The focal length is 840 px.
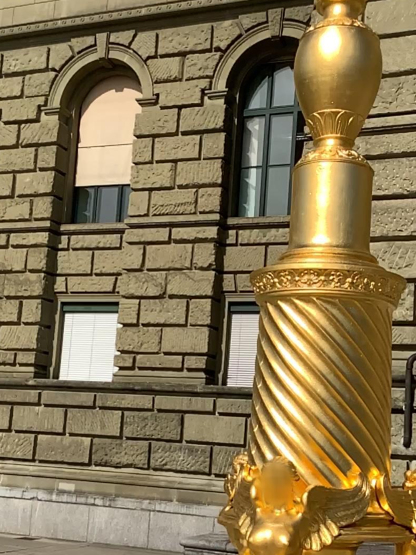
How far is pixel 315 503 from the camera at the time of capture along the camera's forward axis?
1.97 meters

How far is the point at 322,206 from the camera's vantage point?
2.23 meters

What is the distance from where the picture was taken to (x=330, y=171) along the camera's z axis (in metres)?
2.22

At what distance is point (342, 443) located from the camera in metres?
2.10

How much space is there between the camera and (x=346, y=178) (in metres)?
2.22

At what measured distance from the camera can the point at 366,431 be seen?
214 cm

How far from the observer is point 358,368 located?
2158 mm

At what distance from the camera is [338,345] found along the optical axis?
2.15 m

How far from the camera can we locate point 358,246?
224cm
